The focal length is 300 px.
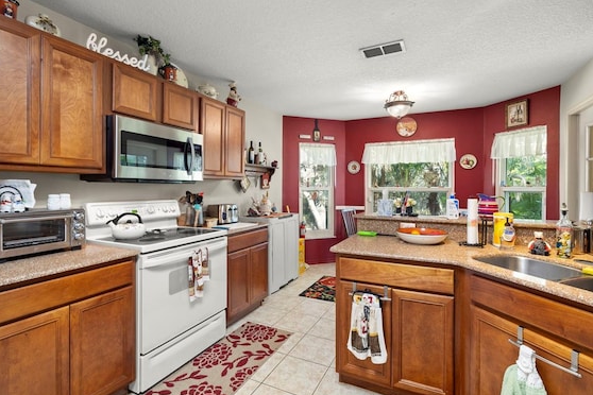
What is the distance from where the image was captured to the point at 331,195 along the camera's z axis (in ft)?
17.0

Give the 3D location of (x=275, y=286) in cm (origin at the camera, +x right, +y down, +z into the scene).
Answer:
(-25, 108, 367)

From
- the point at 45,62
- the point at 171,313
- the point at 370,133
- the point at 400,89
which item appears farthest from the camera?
the point at 370,133

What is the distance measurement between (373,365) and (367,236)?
95 centimetres

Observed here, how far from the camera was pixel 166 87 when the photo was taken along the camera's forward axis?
8.10 ft

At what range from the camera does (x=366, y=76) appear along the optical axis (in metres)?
3.10

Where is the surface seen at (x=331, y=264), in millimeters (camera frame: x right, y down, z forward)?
(596, 1139, 5062)

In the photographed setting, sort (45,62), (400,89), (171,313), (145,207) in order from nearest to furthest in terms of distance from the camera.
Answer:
(45,62) → (171,313) → (145,207) → (400,89)

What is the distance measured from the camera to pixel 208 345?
2458 mm

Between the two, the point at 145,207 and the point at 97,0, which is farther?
the point at 145,207

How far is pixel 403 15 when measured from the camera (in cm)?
196

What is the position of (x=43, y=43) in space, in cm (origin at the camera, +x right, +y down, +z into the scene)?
(-141, -87, 169)

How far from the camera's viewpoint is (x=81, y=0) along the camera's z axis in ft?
6.23

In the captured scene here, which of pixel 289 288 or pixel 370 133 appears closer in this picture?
pixel 289 288

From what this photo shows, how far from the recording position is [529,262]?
5.61 ft

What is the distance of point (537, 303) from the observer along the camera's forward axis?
4.16 feet

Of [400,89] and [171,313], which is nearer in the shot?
[171,313]

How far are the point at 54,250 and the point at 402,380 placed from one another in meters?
2.17

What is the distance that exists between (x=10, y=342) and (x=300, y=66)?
2.74 metres

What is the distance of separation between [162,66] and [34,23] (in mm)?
946

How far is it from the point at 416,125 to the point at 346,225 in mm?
1940

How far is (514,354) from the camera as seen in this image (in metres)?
1.37

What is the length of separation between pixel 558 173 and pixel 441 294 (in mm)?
2810
